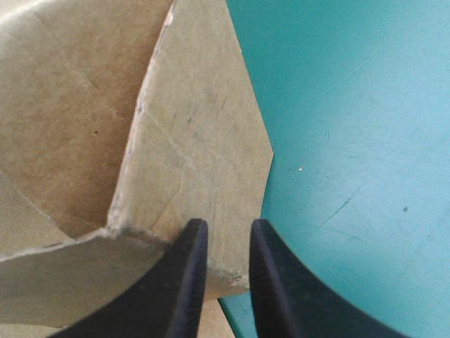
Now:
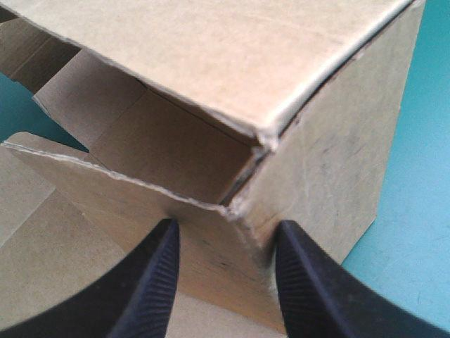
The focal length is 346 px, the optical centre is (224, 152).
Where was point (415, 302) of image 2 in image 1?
[323, 139]
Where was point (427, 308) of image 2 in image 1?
[332, 141]
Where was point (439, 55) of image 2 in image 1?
out of view
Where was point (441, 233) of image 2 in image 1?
[339, 78]
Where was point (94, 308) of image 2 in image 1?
on the gripper
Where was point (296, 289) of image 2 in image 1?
on the gripper
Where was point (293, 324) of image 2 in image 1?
on the gripper
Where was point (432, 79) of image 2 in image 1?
out of view
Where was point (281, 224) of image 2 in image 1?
on the gripper
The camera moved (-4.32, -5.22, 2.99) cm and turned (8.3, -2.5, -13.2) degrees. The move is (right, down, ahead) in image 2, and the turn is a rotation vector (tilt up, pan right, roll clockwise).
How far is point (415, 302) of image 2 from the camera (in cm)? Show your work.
Same point in image 1: (323, 139)
Lens distortion: small
With the camera's turn undone = (323, 139) rotated by (-8.3, 2.5, 13.2) degrees = (335, 214)
Shift in y = 214 − 302 = -88 px
Pixels from centre = 214 − 152 = 62 px
Depth = (focal length × move down − pixels from centre × move ahead) ÷ shift = (346 × (-5.22) − 62 × 2.99) ÷ (-88) = (-1806.12 − 185.38) ÷ (-88) = -1991.5 ÷ (-88) = 22.6 cm
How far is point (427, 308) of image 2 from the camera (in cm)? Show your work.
Same point in image 1: (332, 141)
Lens distortion: small
With the camera's turn undone = (332, 141) rotated by (-8.3, 2.5, 13.2) degrees = (344, 219)
Shift in y = 219 − 308 = -89 px
Pixels from centre = 219 − 152 = 67 px
Depth = (focal length × move down − pixels from centre × move ahead) ÷ shift = (346 × (-5.22) − 67 × 2.99) ÷ (-89) = (-1806.12 − 200.33) ÷ (-89) = -2006.45 ÷ (-89) = 22.5 cm
